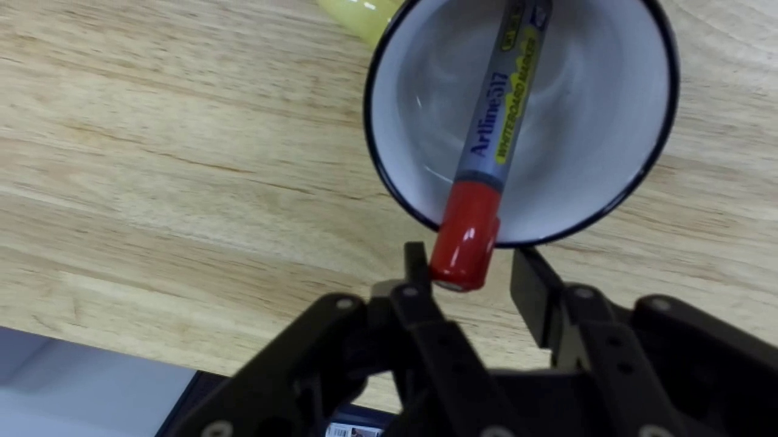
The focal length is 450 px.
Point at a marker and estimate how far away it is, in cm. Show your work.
Pixel: (505, 109)
Edge pixels: (467, 136), (514, 148)
Apparent size = √((514 − 467)² + (148 − 136)²) = 49 px
Actual size ≈ 1.7 cm
Depth = focal length × actual size / apparent size = 450 × 1.7 / 49 = 15.6 cm
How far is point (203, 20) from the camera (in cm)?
22.2
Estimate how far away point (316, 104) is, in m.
0.236
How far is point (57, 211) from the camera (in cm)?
29.0
